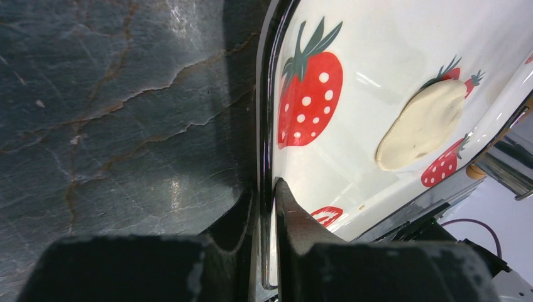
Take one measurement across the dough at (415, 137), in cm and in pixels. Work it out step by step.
Actual size: about 8.5 cm
Endpoints: (392, 170), (457, 80)
Size in pixels = sqrt((457 - 392)^2 + (170 - 80)^2) = 111 px
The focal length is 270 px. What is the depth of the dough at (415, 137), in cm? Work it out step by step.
Distance = focal length * actual size / size in pixels = 270 * 8.5 / 111 = 20.7 cm
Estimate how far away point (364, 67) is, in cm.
13.5
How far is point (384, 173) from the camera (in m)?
0.24
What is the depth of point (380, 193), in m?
0.27
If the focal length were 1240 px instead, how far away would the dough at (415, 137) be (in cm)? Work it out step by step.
Distance = focal length * actual size / size in pixels = 1240 * 8.5 / 111 = 95.0 cm
